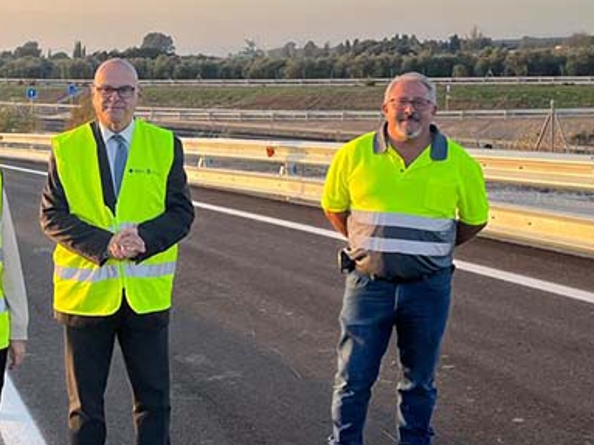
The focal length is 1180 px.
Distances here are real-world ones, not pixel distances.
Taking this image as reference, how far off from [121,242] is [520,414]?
2.77m

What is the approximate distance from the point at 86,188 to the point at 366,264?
137cm

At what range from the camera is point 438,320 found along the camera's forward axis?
18.0 ft

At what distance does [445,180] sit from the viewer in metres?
5.46

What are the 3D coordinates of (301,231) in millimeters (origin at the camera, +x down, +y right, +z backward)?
(117, 43, -15021)

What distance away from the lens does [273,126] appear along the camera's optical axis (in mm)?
51042

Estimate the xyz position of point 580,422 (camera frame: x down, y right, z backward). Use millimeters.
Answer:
(1028, 1429, -6382)

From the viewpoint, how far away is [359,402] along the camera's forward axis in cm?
532

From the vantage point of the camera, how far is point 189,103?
246 feet

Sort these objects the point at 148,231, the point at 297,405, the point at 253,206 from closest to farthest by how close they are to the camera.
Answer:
1. the point at 148,231
2. the point at 297,405
3. the point at 253,206

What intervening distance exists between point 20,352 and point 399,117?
6.46 feet

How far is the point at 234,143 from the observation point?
22.7 m

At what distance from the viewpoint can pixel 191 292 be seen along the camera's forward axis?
1050 cm

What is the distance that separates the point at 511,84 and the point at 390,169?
6699cm

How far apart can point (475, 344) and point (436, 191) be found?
9.96ft

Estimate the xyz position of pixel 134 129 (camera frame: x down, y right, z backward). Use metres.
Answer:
(-0.39, -0.68, -4.95)

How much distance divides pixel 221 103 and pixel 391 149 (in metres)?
69.8

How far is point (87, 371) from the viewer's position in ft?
16.1

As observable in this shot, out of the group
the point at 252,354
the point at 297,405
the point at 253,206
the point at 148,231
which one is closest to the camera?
the point at 148,231

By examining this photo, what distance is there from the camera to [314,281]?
1108cm

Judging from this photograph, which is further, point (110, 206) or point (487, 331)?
point (487, 331)

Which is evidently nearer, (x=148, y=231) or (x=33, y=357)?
(x=148, y=231)

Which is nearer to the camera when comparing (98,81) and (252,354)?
(98,81)
